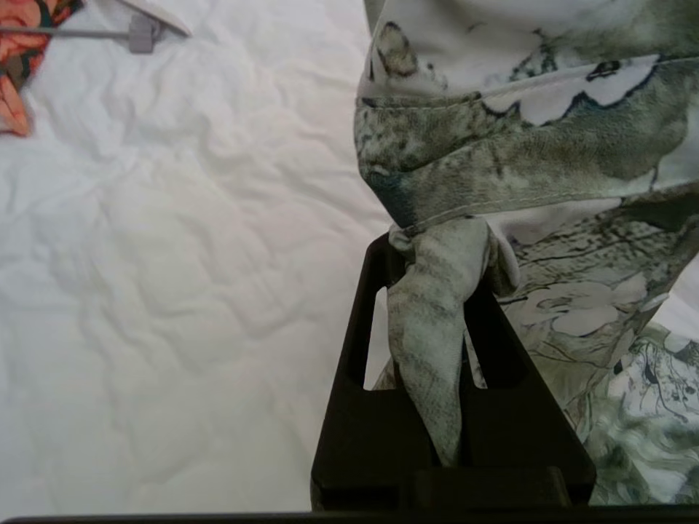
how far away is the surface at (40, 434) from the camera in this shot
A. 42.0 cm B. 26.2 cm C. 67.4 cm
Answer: A
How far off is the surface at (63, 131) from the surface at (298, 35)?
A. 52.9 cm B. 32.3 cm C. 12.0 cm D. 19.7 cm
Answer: B
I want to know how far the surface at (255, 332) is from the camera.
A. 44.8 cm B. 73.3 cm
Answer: A
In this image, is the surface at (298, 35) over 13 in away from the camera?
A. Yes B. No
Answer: A
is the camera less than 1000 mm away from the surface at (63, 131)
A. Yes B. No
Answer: A
